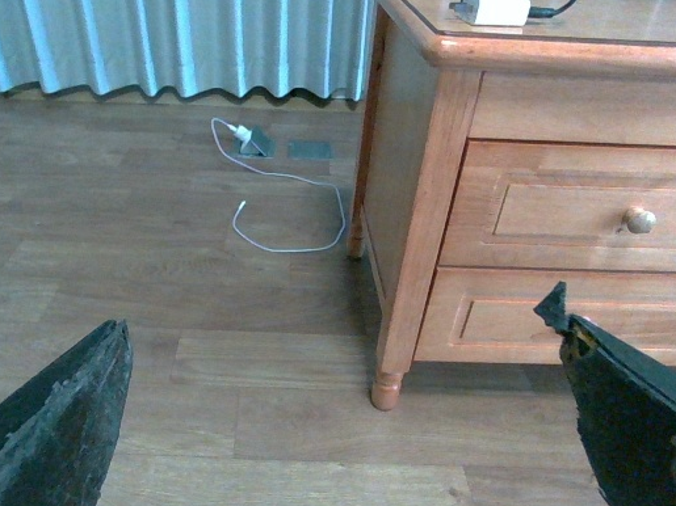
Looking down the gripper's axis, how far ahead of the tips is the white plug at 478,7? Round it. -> It's 0.40 metres.
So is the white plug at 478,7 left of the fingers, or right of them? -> I'd say right.
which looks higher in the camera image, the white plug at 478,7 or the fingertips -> In the camera image, the white plug at 478,7 appears higher than the fingertips.
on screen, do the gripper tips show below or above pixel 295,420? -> In the frame, the gripper tips are above pixel 295,420.
